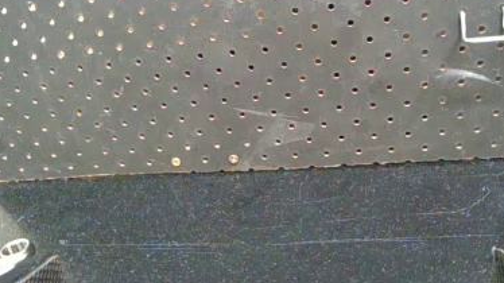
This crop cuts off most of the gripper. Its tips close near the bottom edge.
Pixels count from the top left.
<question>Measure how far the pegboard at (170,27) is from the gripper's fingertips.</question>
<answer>Looks like 27.2 cm.</answer>
